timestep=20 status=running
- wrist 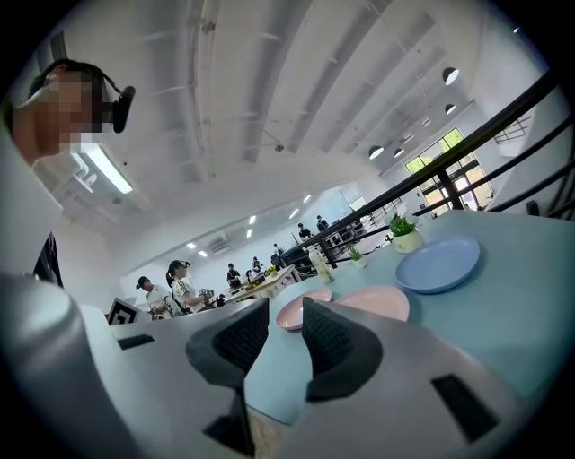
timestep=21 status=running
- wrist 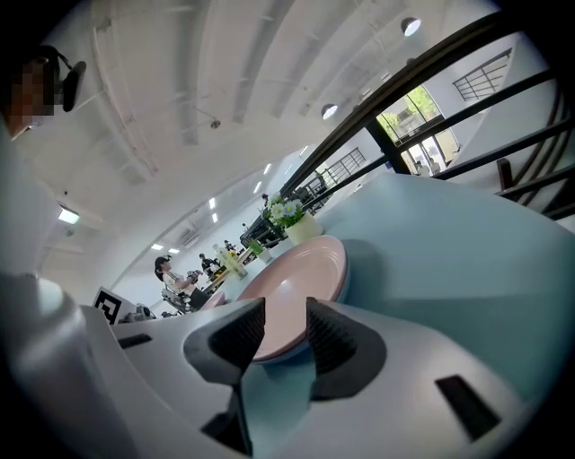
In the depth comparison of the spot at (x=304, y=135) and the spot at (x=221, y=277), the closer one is the spot at (x=221, y=277).
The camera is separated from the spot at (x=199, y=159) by 2.55 metres.
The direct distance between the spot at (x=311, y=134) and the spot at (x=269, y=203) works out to 5.40 metres.
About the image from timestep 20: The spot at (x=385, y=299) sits 0.28 metres from the camera.
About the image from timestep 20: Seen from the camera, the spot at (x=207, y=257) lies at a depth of 4.83 metres.
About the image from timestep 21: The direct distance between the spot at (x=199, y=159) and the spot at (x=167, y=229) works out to 1.71 metres.
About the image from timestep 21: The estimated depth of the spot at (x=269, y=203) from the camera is 0.39 metres.
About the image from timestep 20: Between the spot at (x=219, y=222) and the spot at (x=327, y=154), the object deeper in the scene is the spot at (x=327, y=154).
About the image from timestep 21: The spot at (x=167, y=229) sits 2.20 metres from the camera.
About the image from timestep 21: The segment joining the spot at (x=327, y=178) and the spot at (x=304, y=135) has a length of 1.79 metres.
